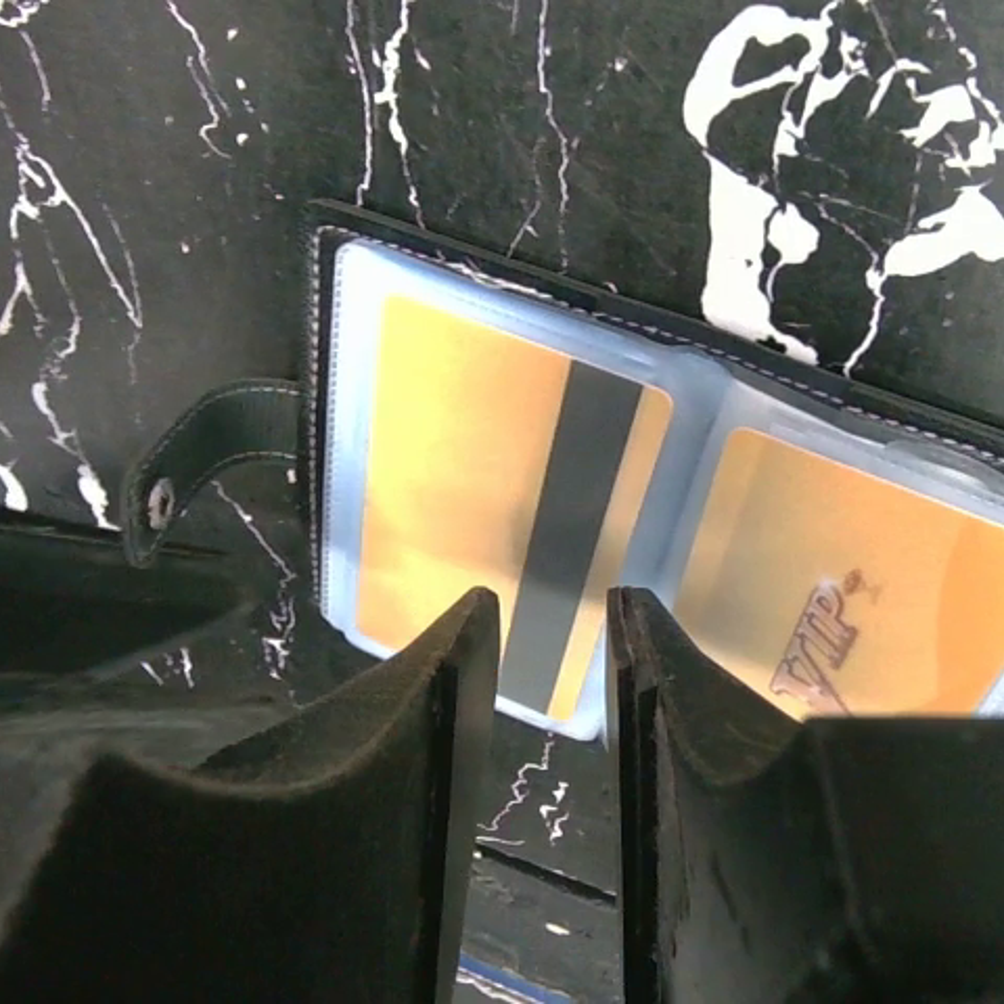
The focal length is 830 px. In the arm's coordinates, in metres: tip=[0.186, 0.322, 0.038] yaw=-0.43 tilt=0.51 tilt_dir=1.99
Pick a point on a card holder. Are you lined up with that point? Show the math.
Card holder: pixel (549, 360)
Spot straight below the gripper: (575, 567)
Error right in the picture ≈ -0.004 m
Error up in the picture ≈ 0.041 m
Picture right, in the arm's axes = (cos(yaw), sin(yaw)) = (cos(-0.43), sin(-0.43)) = (0.909, -0.417)
Picture up, in the arm's axes = (-sin(yaw), cos(yaw)) = (0.417, 0.909)
Move = error right × picture right + error up × picture up = -0.004 × (0.909, -0.417) + 0.041 × (0.417, 0.909) = (0.013, 0.039) m
New position = tip + move = (0.186, 0.322) + (0.013, 0.039) = (0.199, 0.361) m
Distance to move = √(0.013² + 0.039²) = 0.041 m
Lined up (within 0.02 m)? 0.041 ≥ 0.02, so no
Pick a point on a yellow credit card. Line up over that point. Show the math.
Yellow credit card: pixel (837, 586)
Spot straight below the gripper: (575, 567)
Error right in the picture ≈ 0.048 m
Error up in the picture ≈ 0.010 m (measured in the arm's xy plane; from this camera angle, the point appears below the landing spot)
Picture right, in the arm's axes = (cos(yaw), sin(yaw)) = (cos(-0.43), sin(-0.43)) = (0.909, -0.417)
Picture up, in the arm's axes = (-sin(yaw), cos(yaw)) = (0.417, 0.909)
Move = error right × picture right + error up × picture up = 0.048 × (0.909, -0.417) + 0.010 × (0.417, 0.909) = (0.048, -0.011) m
New position = tip + move = (0.186, 0.322) + (0.048, -0.011) = (0.234, 0.311) m
Distance to move = √(0.048² + (-0.011)²) = 0.049 m
Lined up before moving (within 0.02 m)? 0.049 ≥ 0.02, so no
